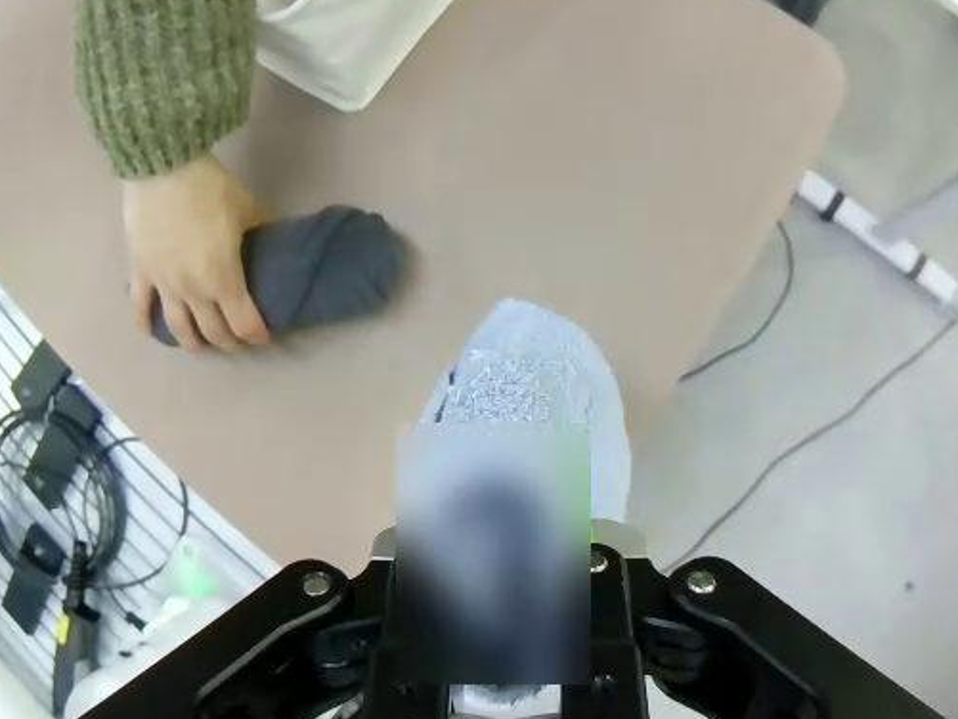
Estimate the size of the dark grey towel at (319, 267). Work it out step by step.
True size ≈ 11.2 cm
Edges: (250, 285), (404, 246)
Size in the image = √((404 - 250)² + (285 - 246)²) = 159 px
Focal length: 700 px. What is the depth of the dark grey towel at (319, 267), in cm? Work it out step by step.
Distance from the camera = focal length · true size / size in the image = 700 · 11.2 / 159 = 49.3 cm
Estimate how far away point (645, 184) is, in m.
0.505
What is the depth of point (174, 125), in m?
0.386
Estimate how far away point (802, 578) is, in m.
1.260
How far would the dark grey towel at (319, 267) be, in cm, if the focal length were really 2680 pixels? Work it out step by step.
Distance from the camera = focal length · true size / size in the image = 2680 · 11.2 / 159 = 188.8 cm
